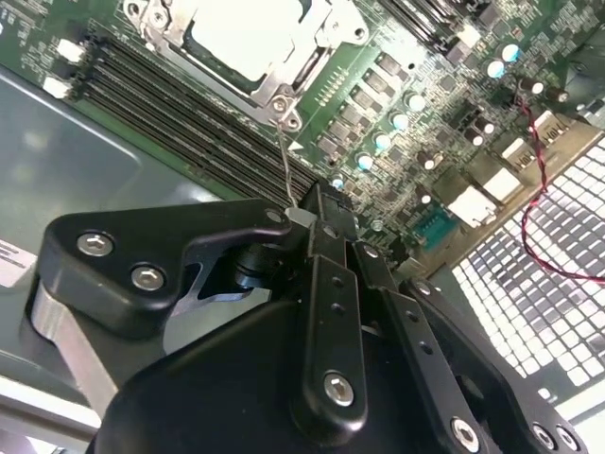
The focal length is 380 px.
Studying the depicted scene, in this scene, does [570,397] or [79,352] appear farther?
[570,397]

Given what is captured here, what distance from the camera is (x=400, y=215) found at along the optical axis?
0.789 feet

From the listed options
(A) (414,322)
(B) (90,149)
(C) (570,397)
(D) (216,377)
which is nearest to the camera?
(D) (216,377)

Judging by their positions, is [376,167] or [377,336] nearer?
[377,336]

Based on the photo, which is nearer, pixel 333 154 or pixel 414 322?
pixel 414 322

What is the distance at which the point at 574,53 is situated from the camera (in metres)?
0.19

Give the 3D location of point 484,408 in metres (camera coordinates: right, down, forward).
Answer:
(0.046, 0.046, 0.092)

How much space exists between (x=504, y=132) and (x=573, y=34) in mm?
55

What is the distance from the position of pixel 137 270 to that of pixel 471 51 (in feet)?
0.64

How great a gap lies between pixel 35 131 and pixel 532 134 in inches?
10.47

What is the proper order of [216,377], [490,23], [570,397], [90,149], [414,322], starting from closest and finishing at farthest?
[216,377], [414,322], [570,397], [490,23], [90,149]

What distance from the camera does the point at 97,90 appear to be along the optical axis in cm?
19.7

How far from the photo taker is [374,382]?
0.08m

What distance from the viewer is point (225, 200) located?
23.4 centimetres

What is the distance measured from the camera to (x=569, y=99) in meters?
0.20

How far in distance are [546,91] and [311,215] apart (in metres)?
0.16

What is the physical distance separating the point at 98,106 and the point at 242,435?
0.653 ft

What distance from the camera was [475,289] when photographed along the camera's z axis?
0.639 ft

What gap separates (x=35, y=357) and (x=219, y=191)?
0.517 ft

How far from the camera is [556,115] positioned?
19.9cm

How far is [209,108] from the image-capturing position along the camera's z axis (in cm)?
20.4

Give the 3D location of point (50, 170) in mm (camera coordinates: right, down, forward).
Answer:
(-142, -30, 209)

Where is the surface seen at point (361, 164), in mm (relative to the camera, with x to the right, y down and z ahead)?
(34, -34, 213)
